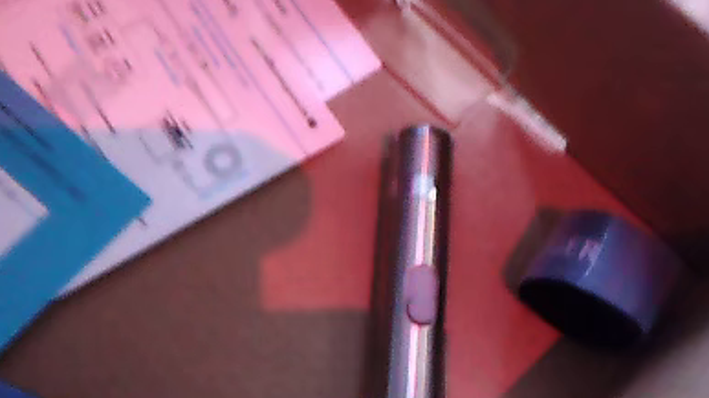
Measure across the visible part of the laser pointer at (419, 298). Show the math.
Real span ≈ 1.5 cm
Edge pixels: (382, 297), (444, 299)
Span in pixels = √((444 − 382)² + (299 − 297)²) = 62 px
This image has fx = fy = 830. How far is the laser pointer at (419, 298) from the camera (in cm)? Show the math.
Distance from the camera = focal length × real span / span in pixels = 830 × 1.5 / 62 = 20.1 cm
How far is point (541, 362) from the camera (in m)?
0.21
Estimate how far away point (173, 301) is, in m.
0.21
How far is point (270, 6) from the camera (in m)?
0.23
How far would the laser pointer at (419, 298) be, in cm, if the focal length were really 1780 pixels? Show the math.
Distance from the camera = focal length × real span / span in pixels = 1780 × 1.5 / 62 = 43.1 cm
